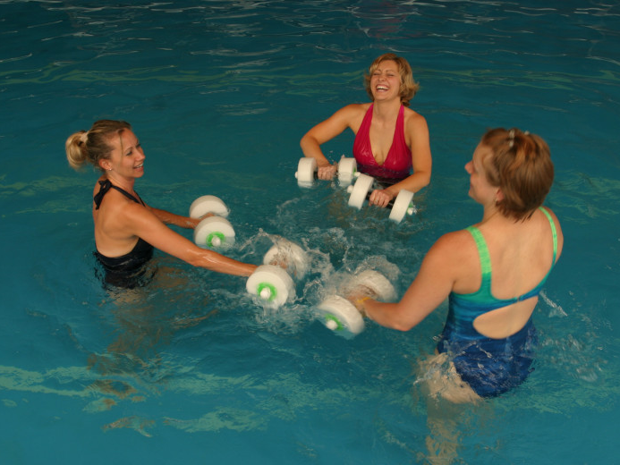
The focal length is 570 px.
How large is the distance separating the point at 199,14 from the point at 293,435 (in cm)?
987

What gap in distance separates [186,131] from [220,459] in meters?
4.63

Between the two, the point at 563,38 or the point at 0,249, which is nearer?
the point at 0,249

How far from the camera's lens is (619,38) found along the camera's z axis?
9915 millimetres

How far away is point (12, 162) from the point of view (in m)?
6.30

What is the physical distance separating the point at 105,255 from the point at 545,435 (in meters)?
3.10

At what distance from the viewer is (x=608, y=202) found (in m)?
5.56

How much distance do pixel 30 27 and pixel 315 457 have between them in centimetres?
1030

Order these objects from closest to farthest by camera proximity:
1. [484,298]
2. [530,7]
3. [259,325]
1. [484,298]
2. [259,325]
3. [530,7]

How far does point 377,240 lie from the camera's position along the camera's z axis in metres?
4.97

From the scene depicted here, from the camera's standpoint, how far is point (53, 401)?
355cm

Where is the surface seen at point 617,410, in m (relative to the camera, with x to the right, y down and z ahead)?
(1.87, 1.08, 3.44)

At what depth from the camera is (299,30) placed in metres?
10.3

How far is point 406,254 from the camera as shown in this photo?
479 centimetres

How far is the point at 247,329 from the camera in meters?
3.99

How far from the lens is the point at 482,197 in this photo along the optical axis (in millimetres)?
2703

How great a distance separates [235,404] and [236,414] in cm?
7

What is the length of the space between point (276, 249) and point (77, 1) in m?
10.7

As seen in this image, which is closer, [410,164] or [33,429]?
[33,429]

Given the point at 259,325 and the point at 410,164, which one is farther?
the point at 410,164

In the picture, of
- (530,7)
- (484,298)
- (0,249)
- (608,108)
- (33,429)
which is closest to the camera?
(484,298)

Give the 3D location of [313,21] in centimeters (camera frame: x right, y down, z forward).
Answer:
(7, -407, 1096)

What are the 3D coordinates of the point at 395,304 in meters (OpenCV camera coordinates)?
(0.46, 0.39, 3.04)
